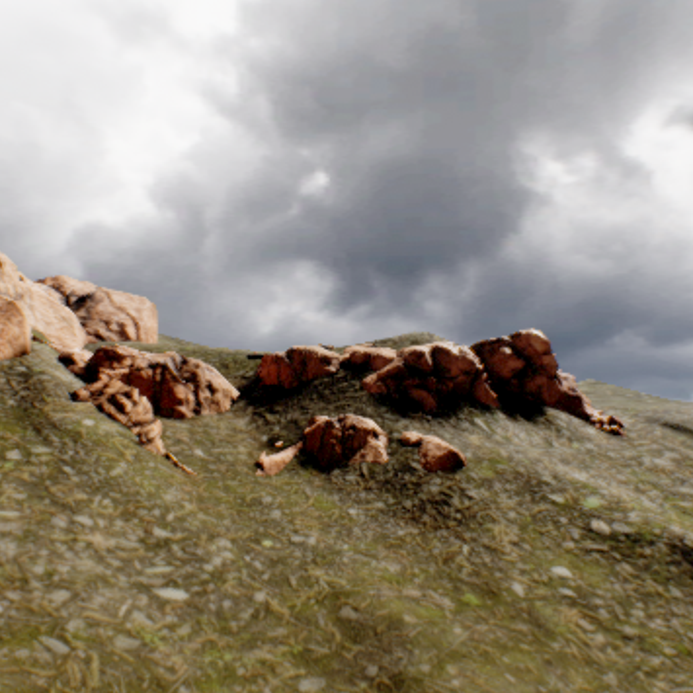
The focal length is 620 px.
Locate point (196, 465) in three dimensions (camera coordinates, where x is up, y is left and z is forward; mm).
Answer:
(-8018, 10335, 44143)

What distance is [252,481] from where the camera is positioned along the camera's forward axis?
142 feet

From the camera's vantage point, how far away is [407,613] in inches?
1220

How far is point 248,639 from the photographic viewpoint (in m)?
28.6

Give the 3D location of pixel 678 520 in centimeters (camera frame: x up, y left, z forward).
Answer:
(-1132, -2198, 4296)

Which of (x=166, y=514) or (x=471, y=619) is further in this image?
(x=166, y=514)

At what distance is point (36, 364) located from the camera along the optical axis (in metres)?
49.7

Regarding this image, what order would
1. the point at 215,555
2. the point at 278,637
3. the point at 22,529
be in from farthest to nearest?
the point at 215,555, the point at 22,529, the point at 278,637

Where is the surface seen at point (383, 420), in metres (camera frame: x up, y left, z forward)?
(-5.68, -2.93, 50.31)

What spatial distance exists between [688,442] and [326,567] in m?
55.1

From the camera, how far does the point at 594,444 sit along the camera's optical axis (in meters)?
55.2

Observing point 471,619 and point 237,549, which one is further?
point 237,549

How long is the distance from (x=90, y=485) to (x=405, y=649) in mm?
19541

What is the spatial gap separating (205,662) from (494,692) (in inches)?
457

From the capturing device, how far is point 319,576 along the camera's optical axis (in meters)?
33.5

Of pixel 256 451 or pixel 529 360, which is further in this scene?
pixel 529 360

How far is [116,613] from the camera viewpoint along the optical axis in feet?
92.3

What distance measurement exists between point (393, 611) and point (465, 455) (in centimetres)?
1699

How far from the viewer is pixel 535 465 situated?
154 feet

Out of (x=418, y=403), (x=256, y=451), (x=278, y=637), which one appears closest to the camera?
(x=278, y=637)

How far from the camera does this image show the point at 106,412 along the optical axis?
147 feet

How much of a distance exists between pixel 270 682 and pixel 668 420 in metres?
69.1

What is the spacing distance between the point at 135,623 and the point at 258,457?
20.1 m
